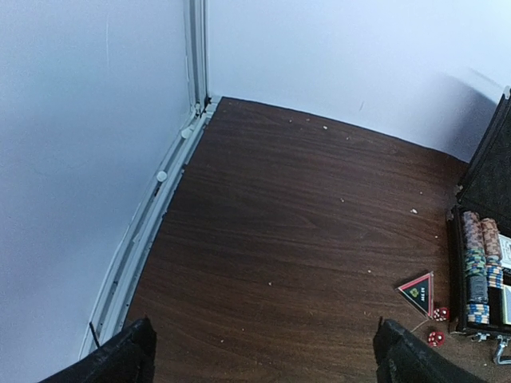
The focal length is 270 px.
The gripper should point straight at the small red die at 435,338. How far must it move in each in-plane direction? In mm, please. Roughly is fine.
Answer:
222 millimetres right and 187 millimetres down in the end effector's frame.
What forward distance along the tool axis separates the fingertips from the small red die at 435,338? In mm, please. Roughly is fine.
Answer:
About 107 millimetres, forward only.
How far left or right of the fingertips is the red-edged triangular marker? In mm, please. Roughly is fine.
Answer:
205 millimetres right.
